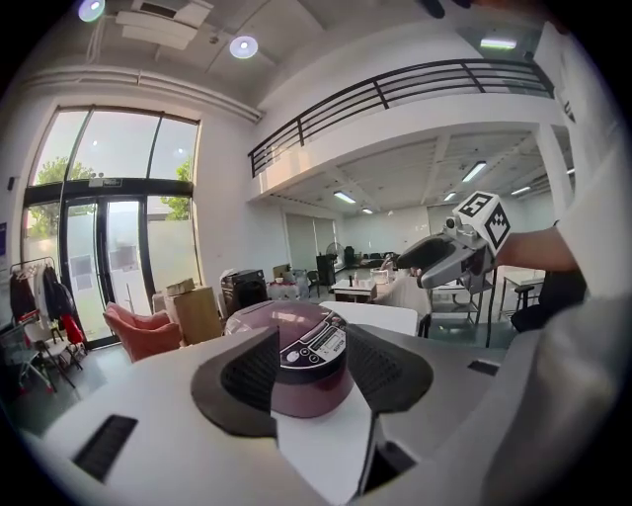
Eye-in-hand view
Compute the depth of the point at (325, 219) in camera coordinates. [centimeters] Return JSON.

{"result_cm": 611}

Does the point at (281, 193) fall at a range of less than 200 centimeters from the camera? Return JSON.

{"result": false}

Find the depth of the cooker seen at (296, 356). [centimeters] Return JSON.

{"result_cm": 23}

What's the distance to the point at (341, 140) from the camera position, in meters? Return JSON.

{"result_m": 1.86}

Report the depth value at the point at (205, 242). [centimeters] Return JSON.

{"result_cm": 251}

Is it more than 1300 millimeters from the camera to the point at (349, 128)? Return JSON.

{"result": true}

